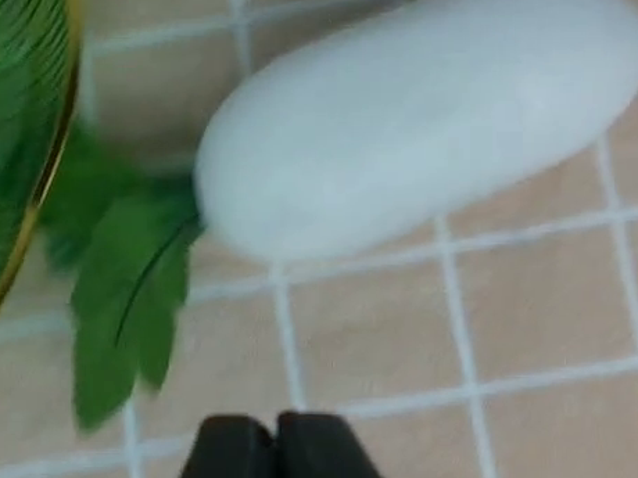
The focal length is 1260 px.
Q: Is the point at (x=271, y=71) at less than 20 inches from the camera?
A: yes
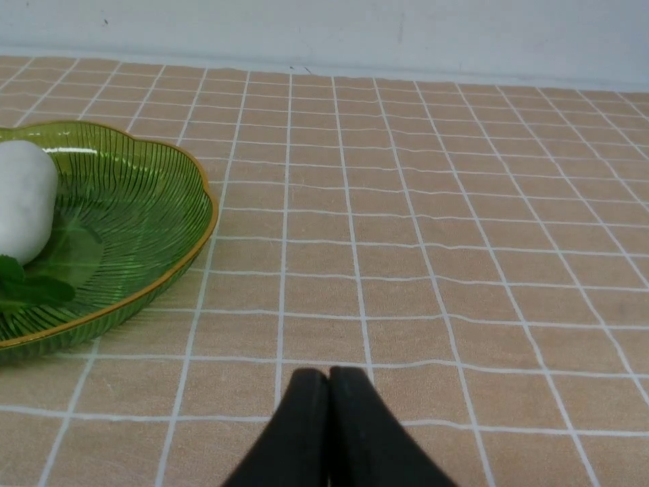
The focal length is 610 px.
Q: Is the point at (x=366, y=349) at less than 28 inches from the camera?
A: yes
